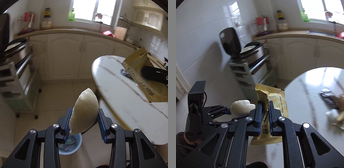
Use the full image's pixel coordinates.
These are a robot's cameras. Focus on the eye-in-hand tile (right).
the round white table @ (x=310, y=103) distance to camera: 20 centimeters
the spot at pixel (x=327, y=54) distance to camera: 59 centimeters
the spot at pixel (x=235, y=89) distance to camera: 99 centimeters
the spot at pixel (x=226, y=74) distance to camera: 84 centimeters
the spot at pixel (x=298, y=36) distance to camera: 67 centimeters
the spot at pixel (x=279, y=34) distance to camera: 79 centimeters
